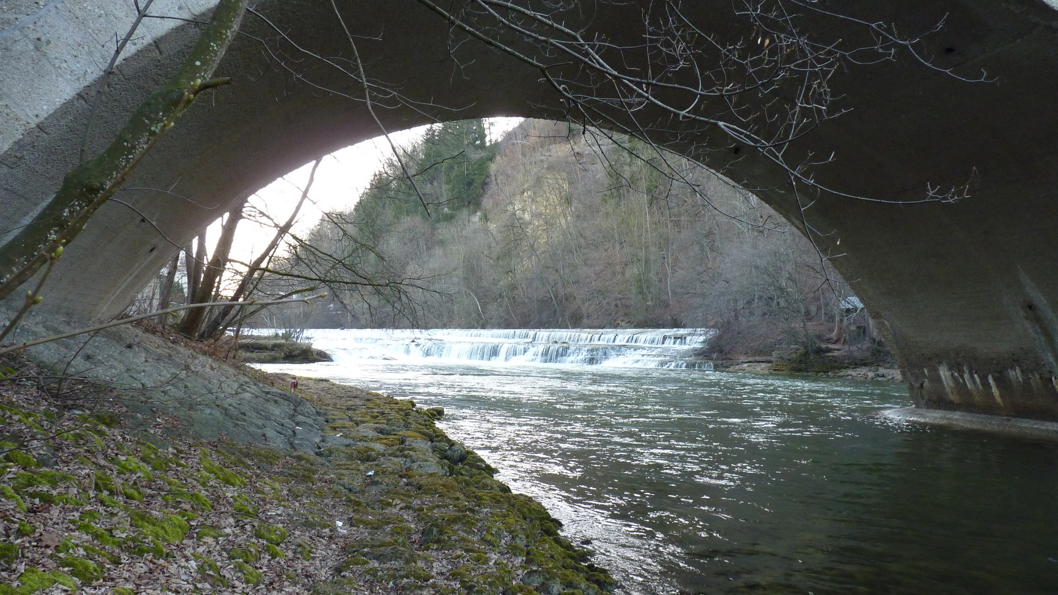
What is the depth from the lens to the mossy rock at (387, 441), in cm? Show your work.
Edges: (368, 440), (402, 440)
Physical size parallel to the image plane ≈ 28.9 cm
Size in the image = 402 - 368 = 34 px
Focal length ≈ 650 px
Depth = focal length × physical size / size in the image = 650 × 28.9 / 34 = 552.5 cm
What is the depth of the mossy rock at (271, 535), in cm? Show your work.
Edges: (256, 526), (285, 539)
Physical size parallel to the image plane ≈ 14.6 cm
Size in the image = √((285 - 256)² + (539 - 526)²) = 32 px
Depth = focal length × physical size / size in the image = 650 × 14.6 / 32 = 296.6 cm
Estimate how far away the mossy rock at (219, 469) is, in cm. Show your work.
Edges: (200, 456), (241, 485)
Physical size parallel to the image plane ≈ 26.7 cm
Size in the image = √((241 - 200)² + (485 - 456)²) = 50 px
Depth = focal length × physical size / size in the image = 650 × 26.7 / 50 = 347.1 cm
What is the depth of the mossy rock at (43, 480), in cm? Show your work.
Edges: (12, 482), (72, 476)
Physical size parallel to the image plane ≈ 22.9 cm
Size in the image = √((72 - 12)² + (482 - 476)²) = 60 px
Depth = focal length × physical size / size in the image = 650 × 22.9 / 60 = 248.1 cm
